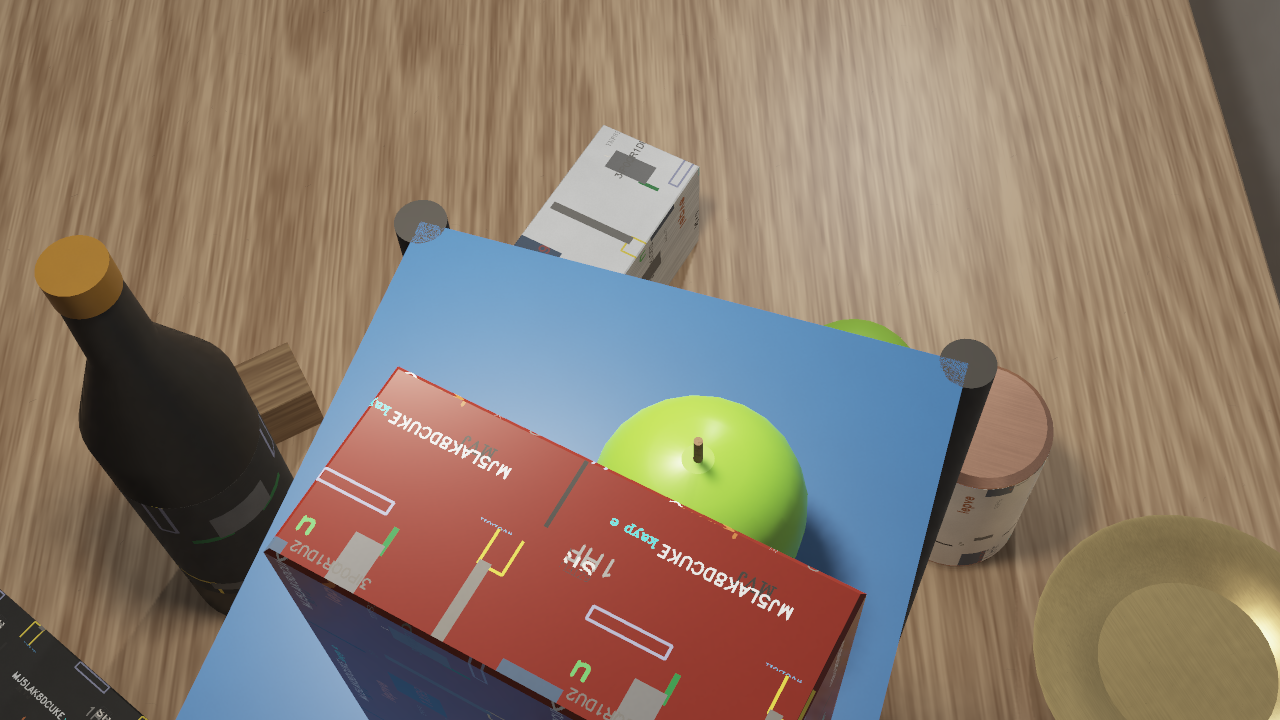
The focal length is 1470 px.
<question>Looking from the camera, how much further away is pixel [230, 579] than pixel [906, 469], in cm? Format: JSON</question>
<answer>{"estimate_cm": 33.9}</answer>
<question>Quick one: the bottle located at [168, 423] nearer the lens than the cube located at [280, 393]? Format: JSON</question>
<answer>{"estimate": true}</answer>
<question>Can you tell how far pixel [562, 189] is from the camera, in cm? Format: JSON</question>
<answer>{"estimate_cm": 88.5}</answer>
<question>Measured from the camera, is pixel [58, 704] farther than pixel [682, 386]? Format: JSON</question>
<answer>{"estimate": true}</answer>
